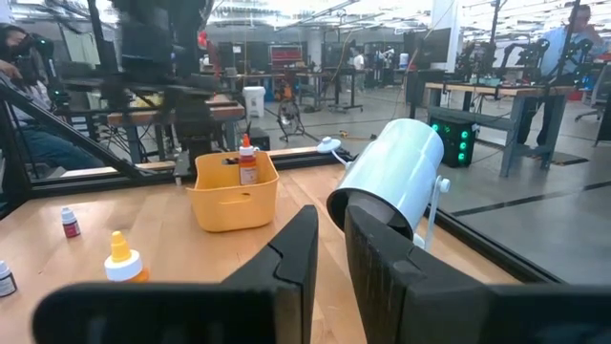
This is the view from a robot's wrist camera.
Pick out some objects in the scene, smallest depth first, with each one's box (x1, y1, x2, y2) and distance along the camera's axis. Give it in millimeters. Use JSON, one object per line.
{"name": "yellow cap bottle", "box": [104, 231, 149, 282], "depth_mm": 254}
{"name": "yellow plastic basket", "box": [187, 151, 279, 232], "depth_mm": 452}
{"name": "small white cap bottle", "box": [61, 207, 80, 238], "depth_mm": 475}
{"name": "wooden workbench", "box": [0, 164, 516, 344], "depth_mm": 516}
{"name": "orange cap bottle", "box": [239, 134, 258, 185], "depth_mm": 582}
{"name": "black computer tower", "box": [429, 117, 475, 168], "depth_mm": 2980}
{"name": "black monitor", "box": [245, 41, 271, 72], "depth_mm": 4236}
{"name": "black monitor", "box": [323, 39, 356, 68], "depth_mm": 4363}

